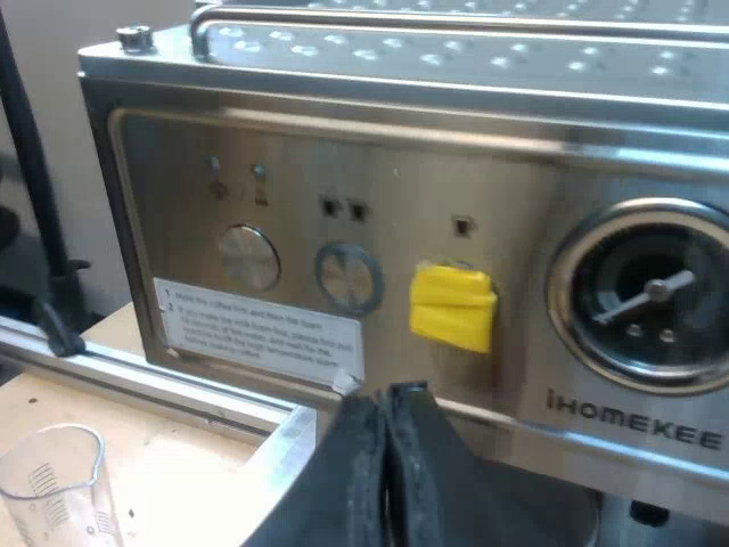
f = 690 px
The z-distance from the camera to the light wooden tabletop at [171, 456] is 52.3 cm.
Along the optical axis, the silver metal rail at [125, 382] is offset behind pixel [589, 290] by 40.5 cm.
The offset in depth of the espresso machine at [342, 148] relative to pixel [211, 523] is -23.3 cm.
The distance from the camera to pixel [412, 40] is 17.9 cm.
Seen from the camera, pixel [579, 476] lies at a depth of 18.3 cm.
